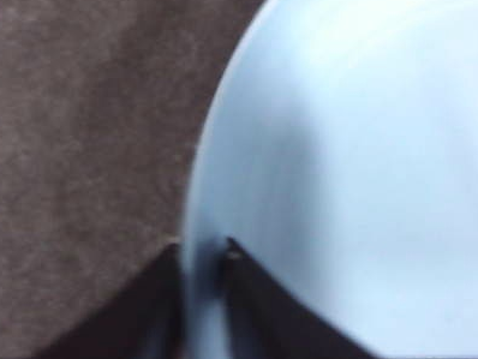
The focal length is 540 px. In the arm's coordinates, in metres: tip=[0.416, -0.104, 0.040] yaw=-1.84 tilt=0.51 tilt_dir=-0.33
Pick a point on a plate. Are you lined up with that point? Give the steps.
Plate: at (388, 157)
Going straight down, the gripper lands at: (206, 274)
Offset right in the image ≈ 0.052 m
Offset up in the image ≈ 0.031 m
Image right, in the arm's axes = (cos(yaw), sin(yaw)) = (cos(-1.84), sin(-1.84)) = (-0.266, -0.964)
Image up, in the arm's axes = (-sin(yaw), cos(yaw)) = (0.964, -0.266)
Move = offset right × image right + offset up × image up = 0.052 × (-0.266, -0.964) + 0.031 × (0.964, -0.266) = (0.016, -0.058) m
Goal = tip + move = (0.416, -0.104) + (0.016, -0.058) = (0.432, -0.162) m
Distance to move = √(0.016² + (-0.058)²) = 0.060 m
Lined up (within 0.02 m)? 0.060 ≥ 0.02, so no
